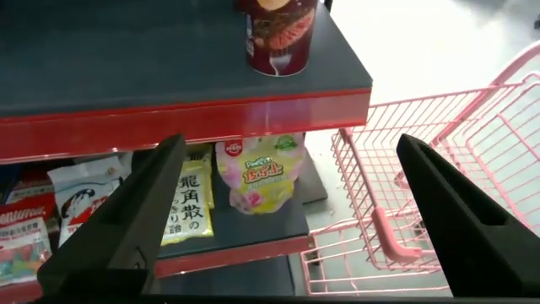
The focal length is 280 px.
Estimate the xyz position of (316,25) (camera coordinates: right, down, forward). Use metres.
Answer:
(0.060, -0.154, 0.339)

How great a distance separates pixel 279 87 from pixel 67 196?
0.562m

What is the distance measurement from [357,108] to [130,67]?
232 millimetres

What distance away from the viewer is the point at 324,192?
4.286ft

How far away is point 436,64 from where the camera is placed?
2.078 metres

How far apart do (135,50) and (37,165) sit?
58.8 centimetres

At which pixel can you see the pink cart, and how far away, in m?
[388,236], 0.394 m

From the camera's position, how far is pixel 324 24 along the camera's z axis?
34.2cm

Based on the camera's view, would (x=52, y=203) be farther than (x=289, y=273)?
No

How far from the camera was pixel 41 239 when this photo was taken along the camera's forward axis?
54.9 centimetres

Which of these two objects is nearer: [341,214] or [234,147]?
[234,147]

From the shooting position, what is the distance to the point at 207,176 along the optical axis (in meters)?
0.659

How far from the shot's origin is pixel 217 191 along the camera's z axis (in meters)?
0.657

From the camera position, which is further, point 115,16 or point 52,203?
point 52,203

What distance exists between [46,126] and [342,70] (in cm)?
27.5

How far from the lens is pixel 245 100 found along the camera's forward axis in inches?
10.24

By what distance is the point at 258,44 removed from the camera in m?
0.254

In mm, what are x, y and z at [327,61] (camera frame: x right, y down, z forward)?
(63, -95, 293)
